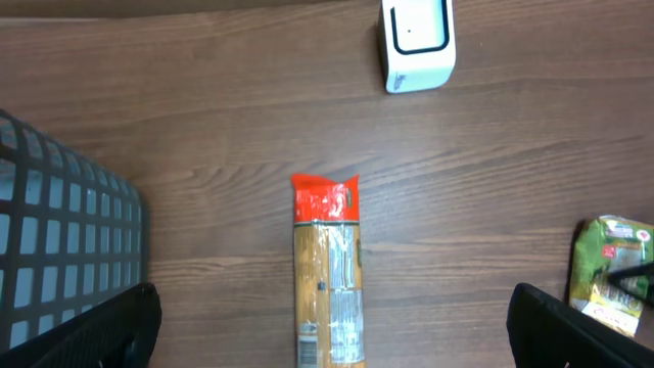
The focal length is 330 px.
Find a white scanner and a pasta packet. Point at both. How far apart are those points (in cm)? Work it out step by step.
White scanner: at (418, 43), depth ≈ 42.9 cm
Pasta packet: at (329, 276), depth ≈ 40.2 cm
Offset in the image plane ≈ 31.6 cm
Depth offset = 42.9 - 40.2 = 2.7 cm
Total distance = √(offset in the image plane² + depth offset²) = √(31.6² + 2.7²) = 31.7 cm
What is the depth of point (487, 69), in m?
0.496
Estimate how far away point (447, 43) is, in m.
0.429
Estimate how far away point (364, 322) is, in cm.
42.6
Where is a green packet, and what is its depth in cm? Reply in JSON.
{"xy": [590, 255], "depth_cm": 41.6}
